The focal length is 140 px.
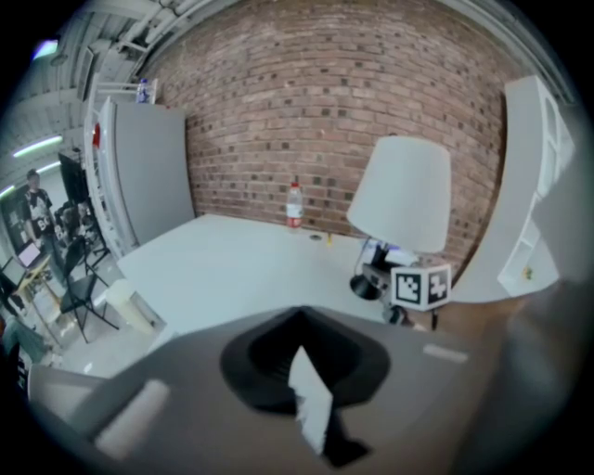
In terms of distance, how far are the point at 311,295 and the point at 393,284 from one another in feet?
0.669

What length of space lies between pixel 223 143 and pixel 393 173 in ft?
3.161

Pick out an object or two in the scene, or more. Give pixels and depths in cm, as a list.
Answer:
- lamp (405, 193): 17.0 cm

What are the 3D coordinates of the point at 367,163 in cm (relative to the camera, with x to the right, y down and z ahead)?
(33.5, -35.7, 59.4)

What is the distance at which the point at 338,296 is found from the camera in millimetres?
349

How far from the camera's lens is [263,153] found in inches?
27.70

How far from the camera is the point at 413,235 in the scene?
0.171 metres

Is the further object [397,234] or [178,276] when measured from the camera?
[178,276]

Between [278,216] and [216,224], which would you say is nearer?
[216,224]

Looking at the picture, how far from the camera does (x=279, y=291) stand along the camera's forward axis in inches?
13.97

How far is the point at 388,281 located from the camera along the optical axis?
24.0 centimetres

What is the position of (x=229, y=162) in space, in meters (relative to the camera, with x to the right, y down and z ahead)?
(-0.434, -0.472, 0.775)

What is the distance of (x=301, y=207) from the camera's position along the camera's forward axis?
0.582m

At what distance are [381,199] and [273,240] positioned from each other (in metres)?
0.448

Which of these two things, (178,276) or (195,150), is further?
(195,150)

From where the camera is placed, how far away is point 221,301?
1.012 feet

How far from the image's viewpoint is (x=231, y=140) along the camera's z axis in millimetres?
707

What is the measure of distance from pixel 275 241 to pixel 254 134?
62.4 cm
